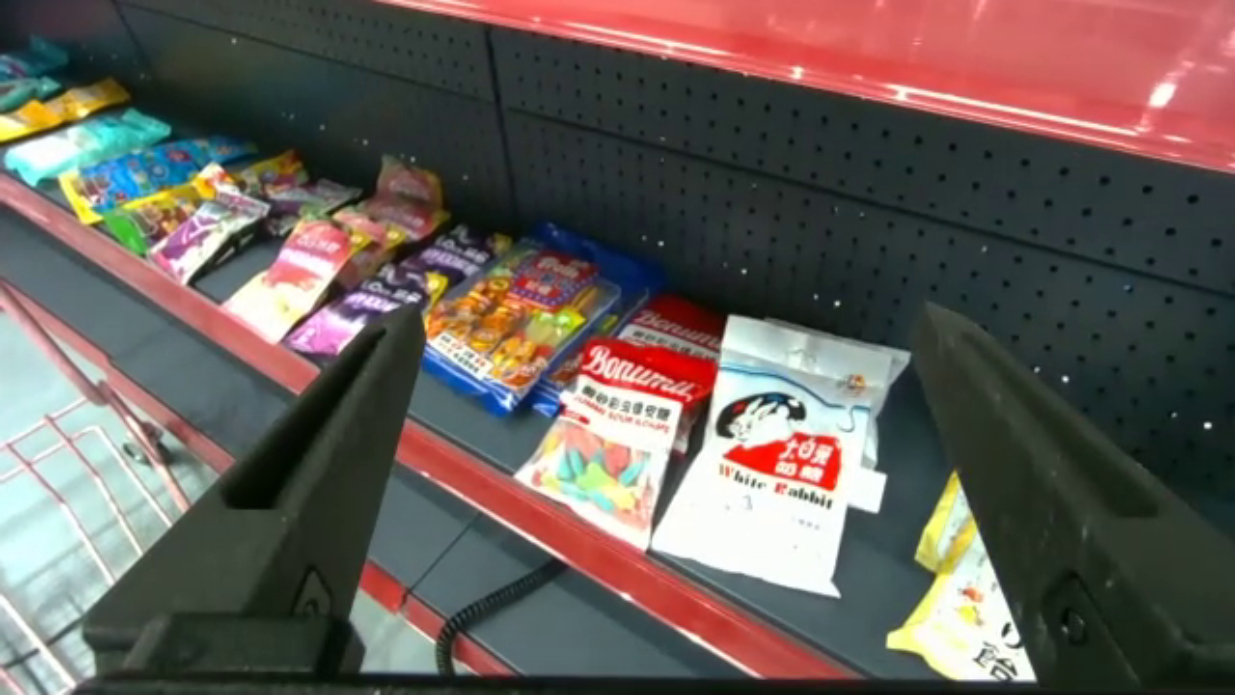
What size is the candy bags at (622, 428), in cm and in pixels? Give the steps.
Real size ≈ 16.8 cm
Endpoints: (579, 514), (662, 349)
Apparent size = √((662 − 579)² + (514 − 349)²) = 185 px
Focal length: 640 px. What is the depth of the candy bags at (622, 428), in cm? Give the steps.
Distance = focal length × real size ÷ apparent size = 640 × 16.8 ÷ 185 = 58.1 cm
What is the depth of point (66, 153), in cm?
95.1
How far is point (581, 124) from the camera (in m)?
0.650
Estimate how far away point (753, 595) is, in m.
0.465
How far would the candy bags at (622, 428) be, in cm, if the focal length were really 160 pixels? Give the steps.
Distance = focal length × real size ÷ apparent size = 160 × 16.8 ÷ 185 = 14.5 cm
